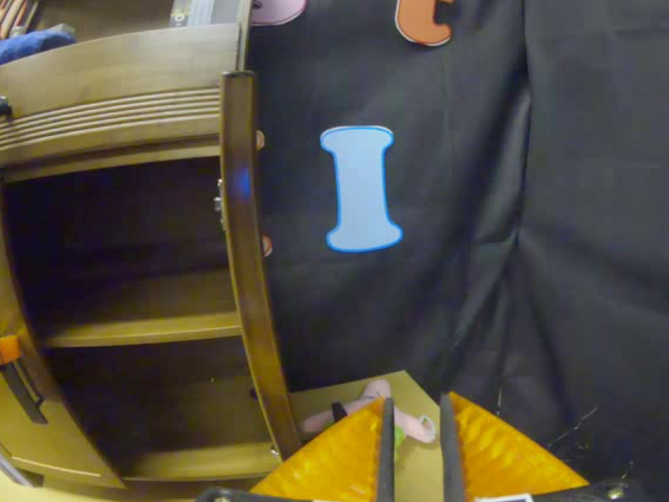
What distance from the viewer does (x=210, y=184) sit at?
2.290 ft

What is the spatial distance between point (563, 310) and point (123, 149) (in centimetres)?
97.8

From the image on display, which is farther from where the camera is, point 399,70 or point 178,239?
point 399,70

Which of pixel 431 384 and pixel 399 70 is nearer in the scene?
pixel 399 70

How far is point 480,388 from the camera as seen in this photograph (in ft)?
3.620

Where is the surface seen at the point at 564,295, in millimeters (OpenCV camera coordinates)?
(567, 133, 814)

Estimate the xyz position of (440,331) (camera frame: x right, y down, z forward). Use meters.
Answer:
(0.289, 0.256, 1.005)

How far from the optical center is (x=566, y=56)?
2.306 feet

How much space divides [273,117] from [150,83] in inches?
19.66

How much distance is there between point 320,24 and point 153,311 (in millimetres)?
795

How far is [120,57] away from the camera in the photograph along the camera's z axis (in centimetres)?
31.4

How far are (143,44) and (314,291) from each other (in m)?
0.699

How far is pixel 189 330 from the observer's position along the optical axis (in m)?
0.428

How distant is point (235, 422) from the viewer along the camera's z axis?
66.1 centimetres

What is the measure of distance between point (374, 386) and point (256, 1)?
1.083 meters

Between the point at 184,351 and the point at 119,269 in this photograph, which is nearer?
the point at 119,269

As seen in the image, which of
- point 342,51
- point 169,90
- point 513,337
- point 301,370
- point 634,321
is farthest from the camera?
point 513,337

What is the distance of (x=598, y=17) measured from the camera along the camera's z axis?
0.577 metres

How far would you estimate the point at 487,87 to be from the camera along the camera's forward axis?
0.846 metres

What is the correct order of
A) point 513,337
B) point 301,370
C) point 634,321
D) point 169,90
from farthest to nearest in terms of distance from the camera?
1. point 513,337
2. point 301,370
3. point 634,321
4. point 169,90

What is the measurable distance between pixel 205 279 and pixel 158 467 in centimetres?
40.3

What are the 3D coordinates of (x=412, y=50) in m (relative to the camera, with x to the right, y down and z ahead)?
(0.175, -0.578, 0.825)

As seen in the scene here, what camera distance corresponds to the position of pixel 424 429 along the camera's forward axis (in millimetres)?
636
